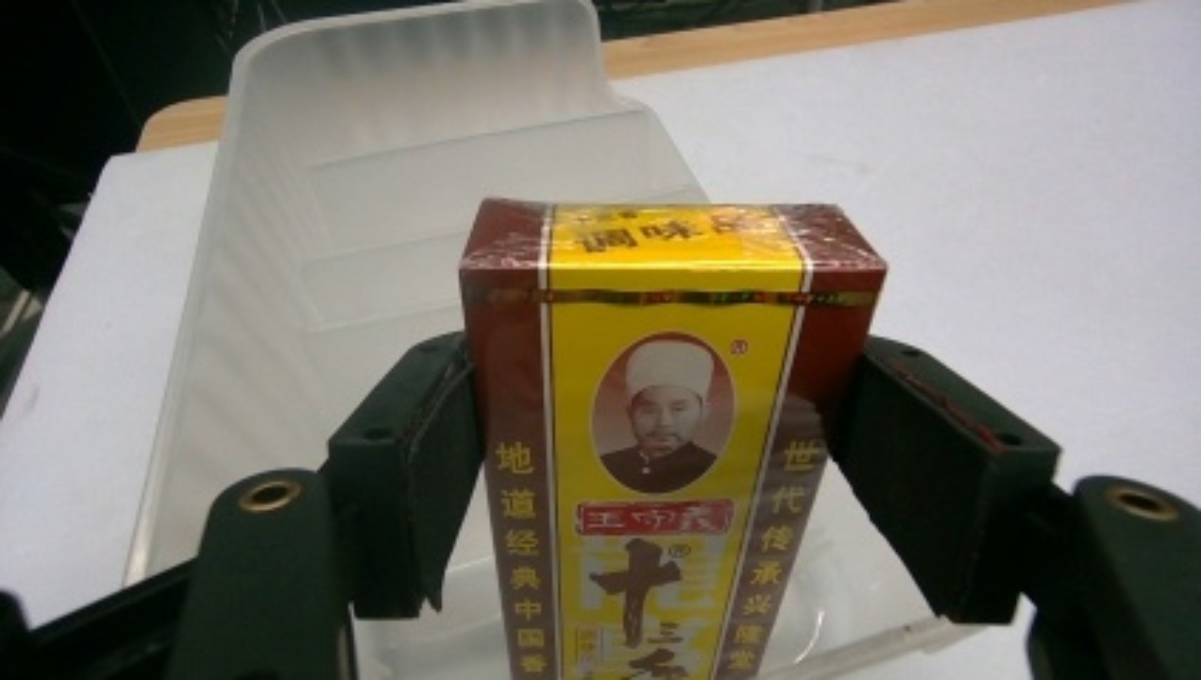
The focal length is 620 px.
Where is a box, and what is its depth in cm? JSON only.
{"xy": [669, 318], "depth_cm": 8.1}
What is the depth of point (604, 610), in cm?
10.8
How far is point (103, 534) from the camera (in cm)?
19.0
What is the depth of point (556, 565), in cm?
10.1
